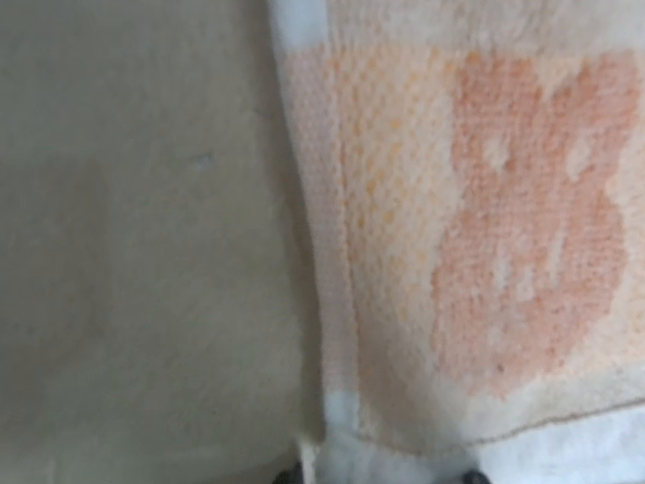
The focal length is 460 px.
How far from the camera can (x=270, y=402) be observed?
0.303 ft

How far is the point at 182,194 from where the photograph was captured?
0.076m

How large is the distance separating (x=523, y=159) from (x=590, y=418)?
60 mm

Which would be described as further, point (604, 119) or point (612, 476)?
point (612, 476)

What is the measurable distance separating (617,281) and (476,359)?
3.0 centimetres

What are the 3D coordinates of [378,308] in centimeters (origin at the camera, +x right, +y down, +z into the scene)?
(1.0, 1.1, 8.0)

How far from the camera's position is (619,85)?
66mm

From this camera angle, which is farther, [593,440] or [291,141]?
[593,440]

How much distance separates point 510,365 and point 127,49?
0.261 feet

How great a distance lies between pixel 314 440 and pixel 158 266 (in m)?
0.046

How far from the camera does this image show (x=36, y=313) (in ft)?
0.267

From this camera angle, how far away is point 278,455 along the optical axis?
0.320 ft

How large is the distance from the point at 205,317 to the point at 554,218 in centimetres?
6.2

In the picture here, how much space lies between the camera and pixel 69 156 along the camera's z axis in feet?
0.239

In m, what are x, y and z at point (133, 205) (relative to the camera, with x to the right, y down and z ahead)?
(-0.028, -0.005, 0.076)

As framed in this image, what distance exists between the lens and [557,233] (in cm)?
7.5

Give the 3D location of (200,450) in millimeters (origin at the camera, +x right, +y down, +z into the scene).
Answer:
(-23, 38, 95)

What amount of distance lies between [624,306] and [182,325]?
82 millimetres

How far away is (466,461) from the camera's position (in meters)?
0.092

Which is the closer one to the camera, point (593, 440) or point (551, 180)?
point (551, 180)

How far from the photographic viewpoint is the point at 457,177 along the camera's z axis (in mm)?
71
